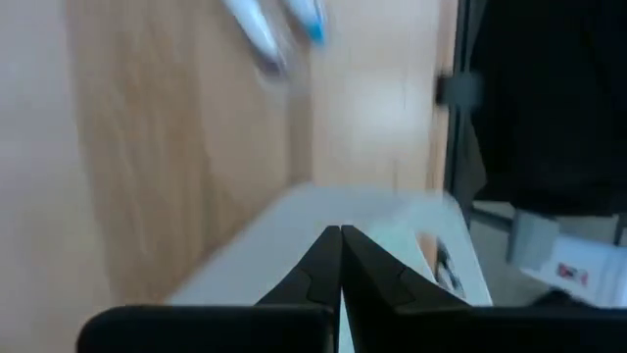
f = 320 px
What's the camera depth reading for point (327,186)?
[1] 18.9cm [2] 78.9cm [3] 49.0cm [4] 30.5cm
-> [1]
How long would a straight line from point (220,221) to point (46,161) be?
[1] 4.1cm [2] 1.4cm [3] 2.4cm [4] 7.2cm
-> [4]
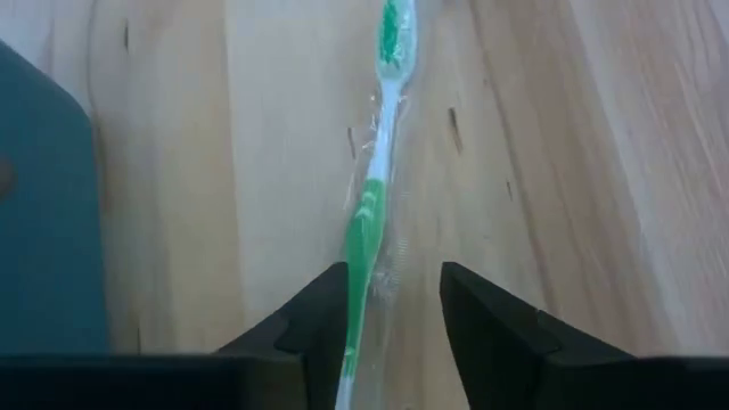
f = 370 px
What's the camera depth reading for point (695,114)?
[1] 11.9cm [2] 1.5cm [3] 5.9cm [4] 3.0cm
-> [1]
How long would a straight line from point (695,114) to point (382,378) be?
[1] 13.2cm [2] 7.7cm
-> [1]
